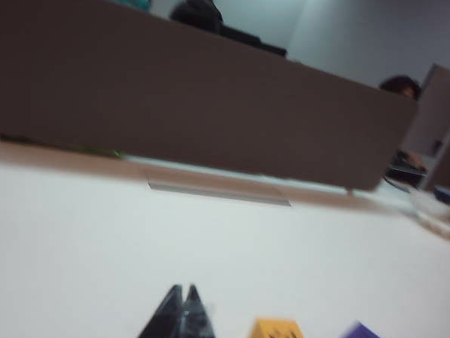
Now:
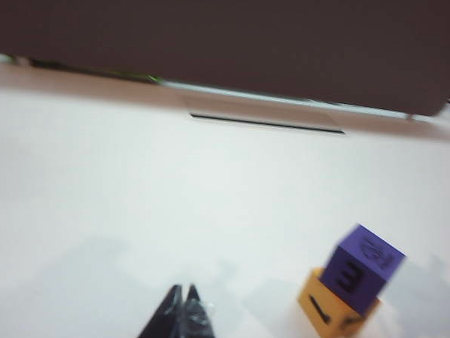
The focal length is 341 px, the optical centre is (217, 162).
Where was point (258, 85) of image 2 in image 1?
[213, 161]
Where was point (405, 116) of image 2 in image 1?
[345, 191]
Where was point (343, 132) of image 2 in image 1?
[290, 204]
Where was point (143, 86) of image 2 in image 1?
[106, 160]
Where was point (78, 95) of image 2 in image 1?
[42, 167]
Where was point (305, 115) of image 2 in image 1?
[257, 188]
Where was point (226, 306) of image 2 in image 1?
out of view
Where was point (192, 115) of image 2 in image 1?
[151, 186]
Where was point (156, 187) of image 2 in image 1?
[113, 252]
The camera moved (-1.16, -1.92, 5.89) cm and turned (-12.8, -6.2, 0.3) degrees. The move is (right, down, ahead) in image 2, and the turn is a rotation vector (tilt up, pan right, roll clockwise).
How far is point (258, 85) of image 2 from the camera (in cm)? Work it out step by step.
In image 1: (213, 161)
Lens distortion: small
Without the rotation = (213, 161) rotated by (12.8, 6.2, -0.3) degrees = (250, 83)
Shift in x = 250 − 258 = -8 px, too small to triangulate
Depth by eye ≈ 82.1 cm
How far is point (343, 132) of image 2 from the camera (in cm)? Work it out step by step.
In image 1: (290, 204)
Lens distortion: small
Without the rotation = (290, 204) rotated by (12.8, 6.2, -0.3) degrees = (330, 127)
Shift in x = 330 − 343 = -13 px
Pixels from centre = 330 − 217 = 113 px
Depth = (focal length × move right − pixels from centre × move ahead) / shift = (341 × (-1.16) − 113 × 5.89) / (-13) = (-395.56 − 665.57) / (-13) = -1061.13 / (-13) = 81.6 cm
